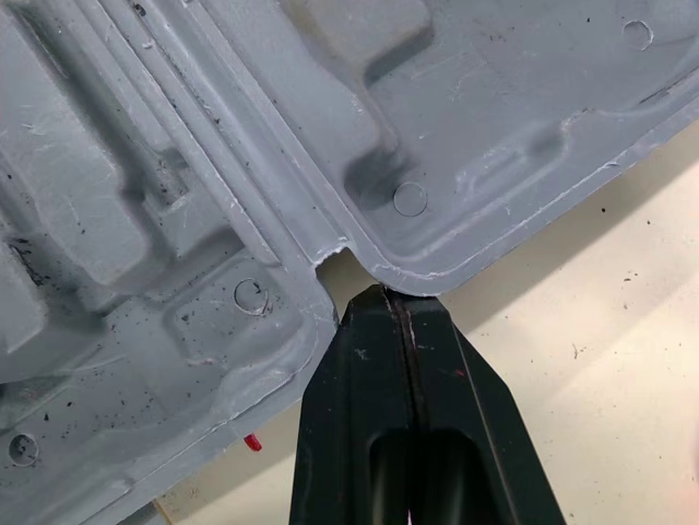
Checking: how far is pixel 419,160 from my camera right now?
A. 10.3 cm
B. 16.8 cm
A. 10.3 cm
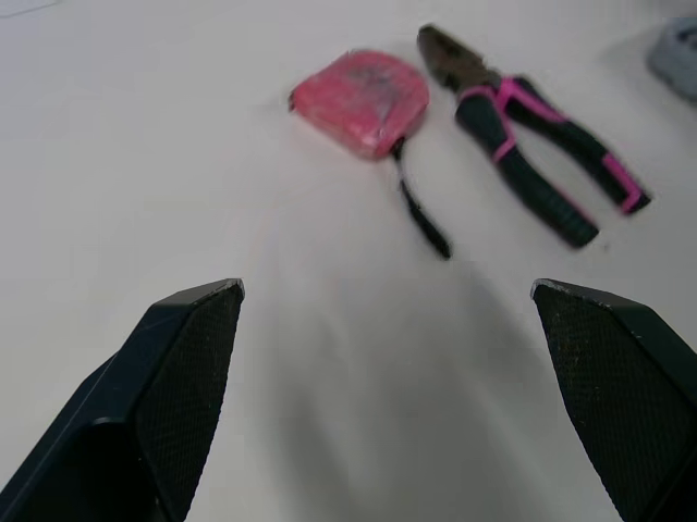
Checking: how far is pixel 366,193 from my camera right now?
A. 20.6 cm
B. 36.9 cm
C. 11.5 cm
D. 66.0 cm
A. 20.6 cm
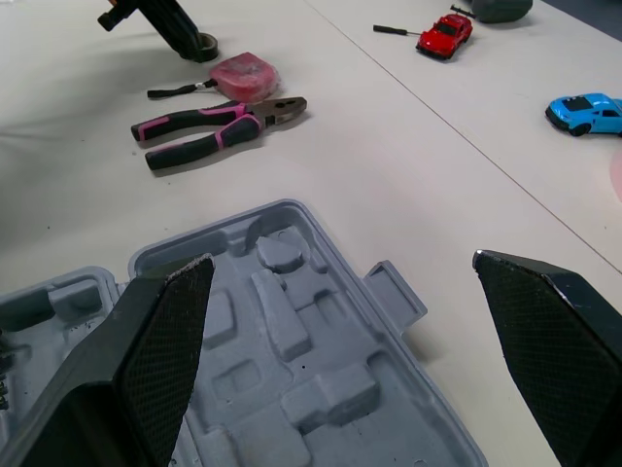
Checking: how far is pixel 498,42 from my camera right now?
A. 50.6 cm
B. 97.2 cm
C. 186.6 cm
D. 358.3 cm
A. 50.6 cm
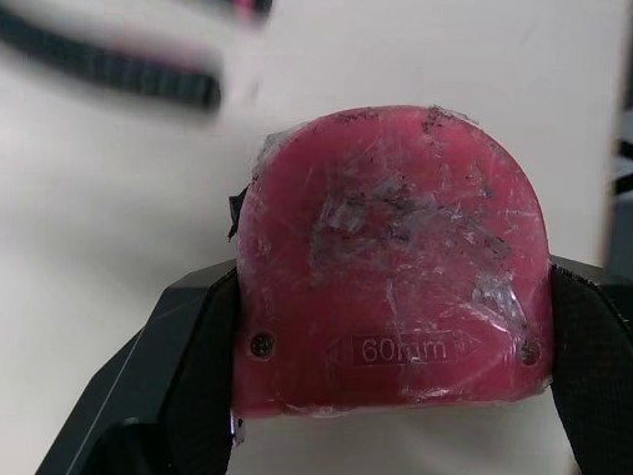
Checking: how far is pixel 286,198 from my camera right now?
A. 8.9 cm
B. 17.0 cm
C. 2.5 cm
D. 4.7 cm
A. 8.9 cm
